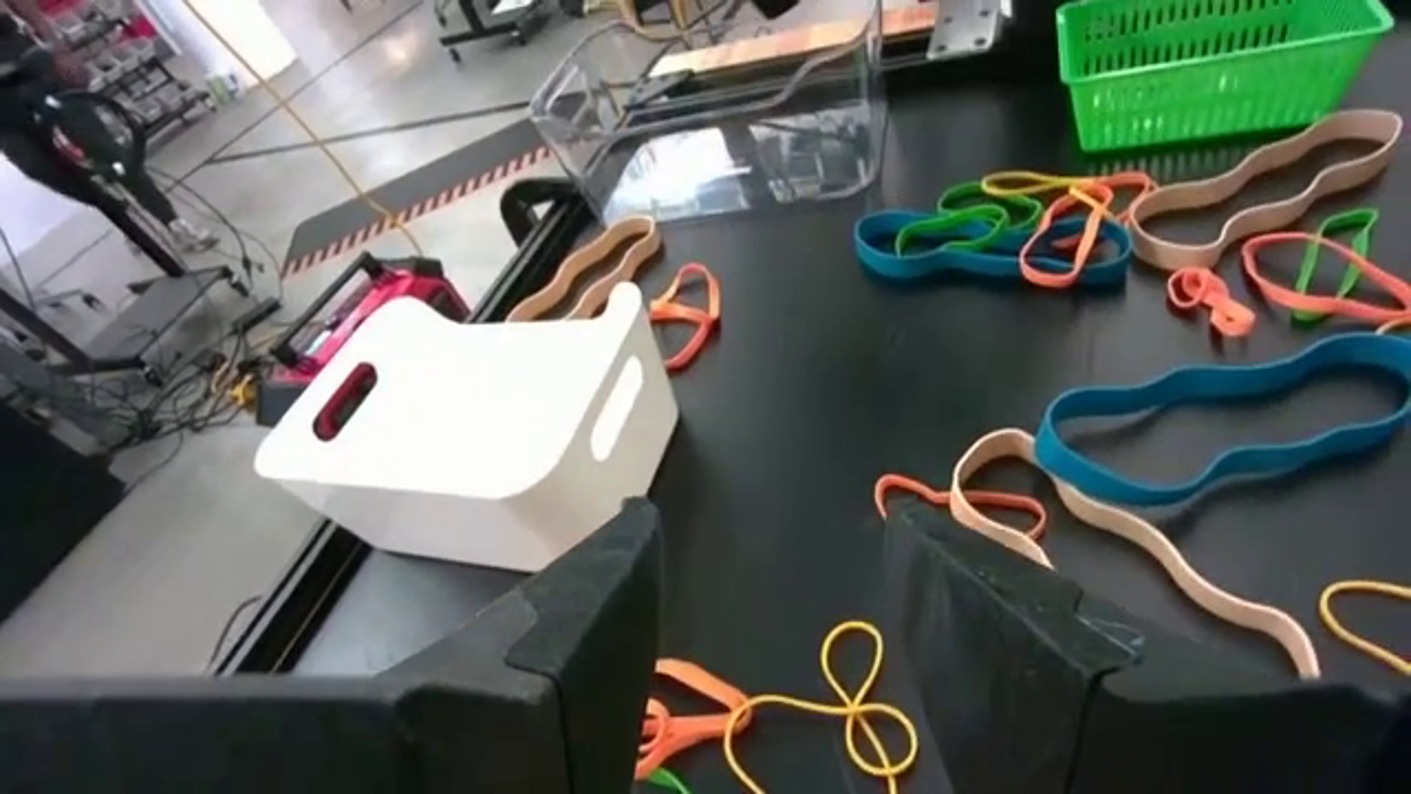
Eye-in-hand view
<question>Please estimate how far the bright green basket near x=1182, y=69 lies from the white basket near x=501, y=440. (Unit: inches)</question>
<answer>roughly 17.5 inches</answer>
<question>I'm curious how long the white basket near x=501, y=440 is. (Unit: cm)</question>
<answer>Around 22.0 centimetres long.</answer>
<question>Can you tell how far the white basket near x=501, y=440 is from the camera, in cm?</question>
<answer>Roughly 43.8 centimetres from the viewpoint.</answer>
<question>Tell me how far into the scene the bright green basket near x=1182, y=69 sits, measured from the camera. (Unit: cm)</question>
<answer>It's roughly 39.3 centimetres from the lens.</answer>
